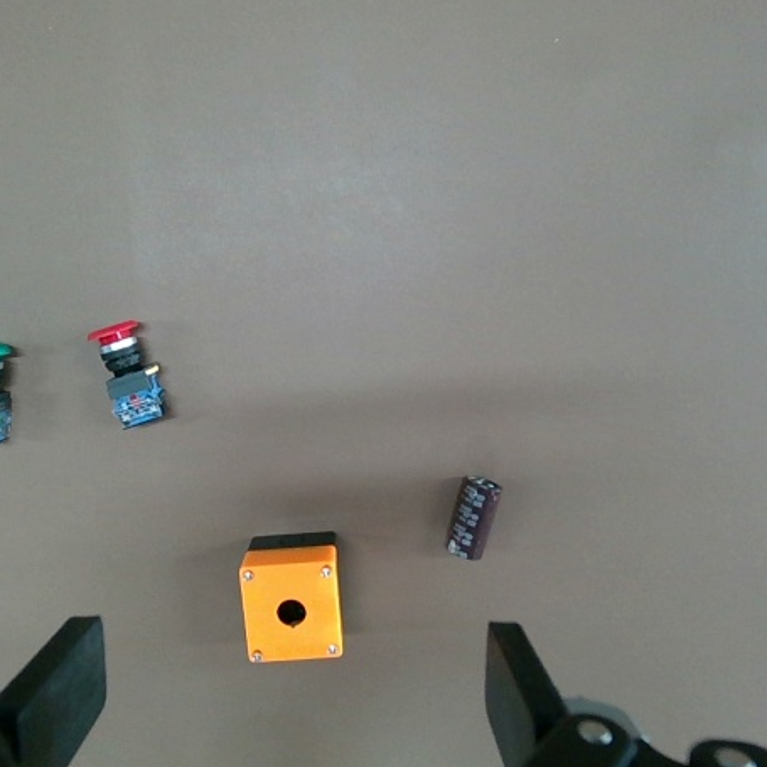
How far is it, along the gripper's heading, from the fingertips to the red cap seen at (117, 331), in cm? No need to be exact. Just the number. 34
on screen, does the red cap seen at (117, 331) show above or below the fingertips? above
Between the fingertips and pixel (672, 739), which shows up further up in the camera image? the fingertips
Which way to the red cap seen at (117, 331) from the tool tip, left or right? left
